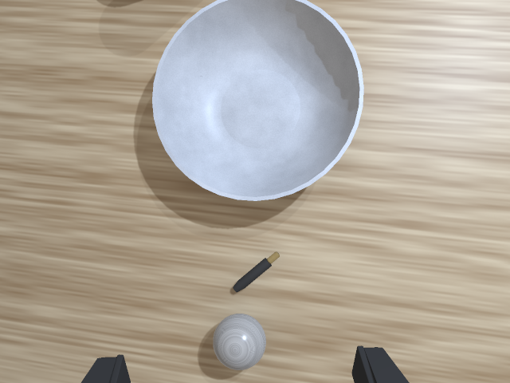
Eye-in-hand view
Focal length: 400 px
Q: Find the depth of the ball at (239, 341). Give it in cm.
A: I'd say 30.3 centimeters.
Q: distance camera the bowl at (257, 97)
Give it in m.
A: 0.349 meters from the camera.
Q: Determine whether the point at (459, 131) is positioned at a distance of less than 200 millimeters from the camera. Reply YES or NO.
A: NO
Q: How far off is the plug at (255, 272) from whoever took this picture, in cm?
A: Depth: 33.7 centimeters.
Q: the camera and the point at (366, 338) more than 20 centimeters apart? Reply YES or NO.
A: YES
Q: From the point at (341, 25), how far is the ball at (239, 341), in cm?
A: Roughly 27.5 centimeters in a straight line.
